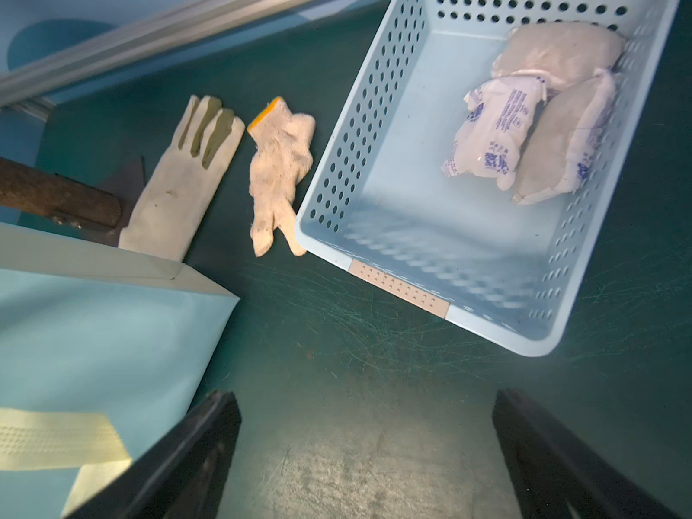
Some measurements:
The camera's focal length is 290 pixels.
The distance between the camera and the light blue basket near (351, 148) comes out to 0.292 m.
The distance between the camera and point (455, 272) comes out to 0.281 m.
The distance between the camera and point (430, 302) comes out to 0.205 m.
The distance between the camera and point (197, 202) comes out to 0.422 m.
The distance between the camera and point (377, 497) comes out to 0.276 m.
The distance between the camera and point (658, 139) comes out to 0.237 m.
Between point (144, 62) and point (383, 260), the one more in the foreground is point (383, 260).
